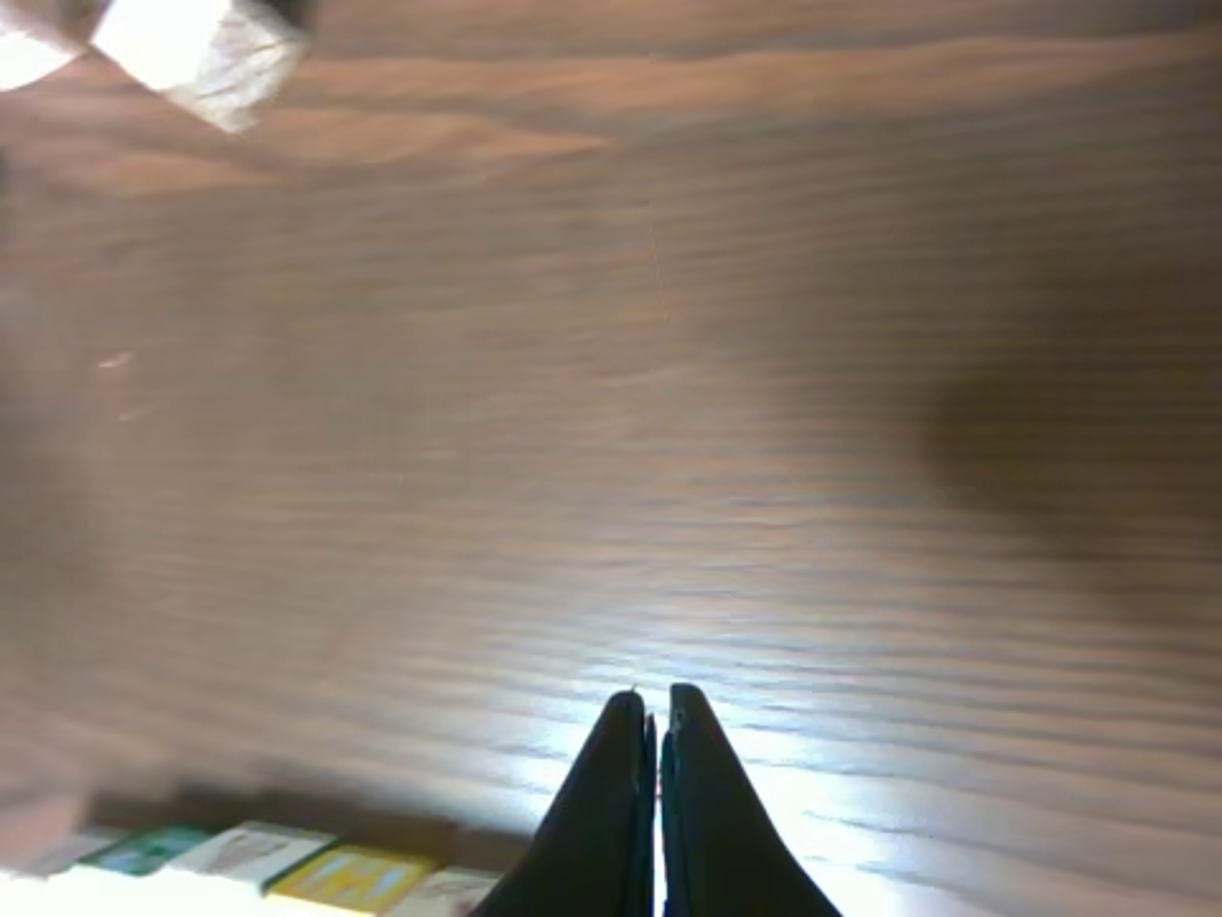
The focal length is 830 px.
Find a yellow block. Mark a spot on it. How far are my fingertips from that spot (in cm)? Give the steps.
Where the fingertips would meet: at (640, 758), depth ≈ 9.5 cm
Yellow block: at (352, 880), depth ≈ 20.1 cm
Ahead = object depth - fingertip depth = 20.1 - 9.5 = 10.6 cm
Right of the fingertips ≈ -7.1 cm
Down from the fingertips ≈ 6.9 cm
Straight-line distance = √(ahead² + right² + down²) = √(10.6² + (-7.1)² + 6.9²) = 14.5 cm
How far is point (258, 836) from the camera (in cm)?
22.1
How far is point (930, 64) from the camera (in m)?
0.18
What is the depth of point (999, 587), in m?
0.17
